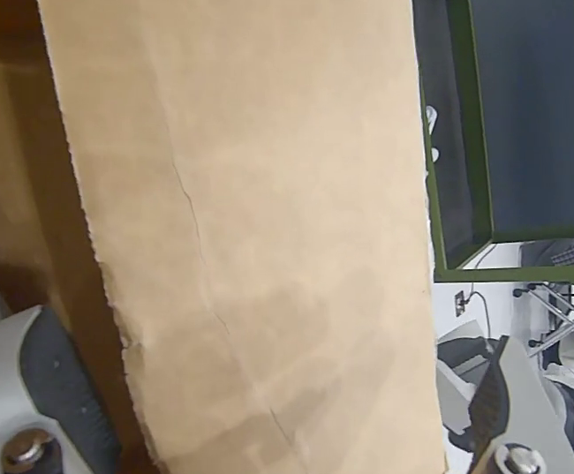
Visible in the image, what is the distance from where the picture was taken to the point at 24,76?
0.713 feet

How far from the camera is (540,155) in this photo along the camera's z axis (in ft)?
3.880

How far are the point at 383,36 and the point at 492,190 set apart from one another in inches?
46.26

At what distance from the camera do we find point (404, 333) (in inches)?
6.44

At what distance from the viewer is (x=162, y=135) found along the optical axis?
0.120 meters

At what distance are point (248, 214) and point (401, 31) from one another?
0.089 metres

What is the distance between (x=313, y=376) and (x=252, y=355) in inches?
0.98

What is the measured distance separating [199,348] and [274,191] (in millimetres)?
53

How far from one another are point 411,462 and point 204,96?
15.1 centimetres

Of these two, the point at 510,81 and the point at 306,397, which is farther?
the point at 510,81

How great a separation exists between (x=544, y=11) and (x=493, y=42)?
13.9 centimetres

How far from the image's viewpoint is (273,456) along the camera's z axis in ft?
0.414

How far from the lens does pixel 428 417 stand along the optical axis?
0.545ft

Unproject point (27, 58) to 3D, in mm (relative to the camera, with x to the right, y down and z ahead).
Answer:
(-128, -88, 220)

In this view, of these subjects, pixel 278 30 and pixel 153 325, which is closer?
pixel 153 325

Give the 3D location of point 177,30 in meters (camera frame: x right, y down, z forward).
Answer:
(-0.029, -0.055, 0.124)

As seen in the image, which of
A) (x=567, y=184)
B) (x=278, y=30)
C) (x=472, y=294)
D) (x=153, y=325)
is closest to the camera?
(x=153, y=325)

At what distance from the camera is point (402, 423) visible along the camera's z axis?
15.7cm

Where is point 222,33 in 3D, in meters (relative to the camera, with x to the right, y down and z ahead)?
(-0.018, -0.057, 0.130)

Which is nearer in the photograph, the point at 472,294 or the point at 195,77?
the point at 195,77

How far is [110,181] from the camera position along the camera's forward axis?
0.113 metres

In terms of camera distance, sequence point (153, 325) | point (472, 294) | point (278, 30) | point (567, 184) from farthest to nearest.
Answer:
point (472, 294) → point (567, 184) → point (278, 30) → point (153, 325)

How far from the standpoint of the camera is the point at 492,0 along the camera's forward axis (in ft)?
4.178
